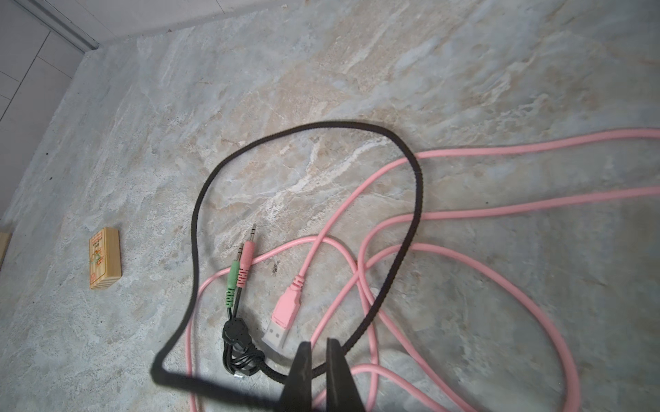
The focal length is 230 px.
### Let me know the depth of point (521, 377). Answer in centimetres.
about 11.7 centimetres

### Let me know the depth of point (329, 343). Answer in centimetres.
about 8.8 centimetres

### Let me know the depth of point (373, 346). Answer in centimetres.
about 14.4 centimetres

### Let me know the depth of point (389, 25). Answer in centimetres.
about 20.5 centimetres

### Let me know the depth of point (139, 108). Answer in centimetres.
about 33.6 centimetres

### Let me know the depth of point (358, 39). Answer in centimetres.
about 21.5 centimetres

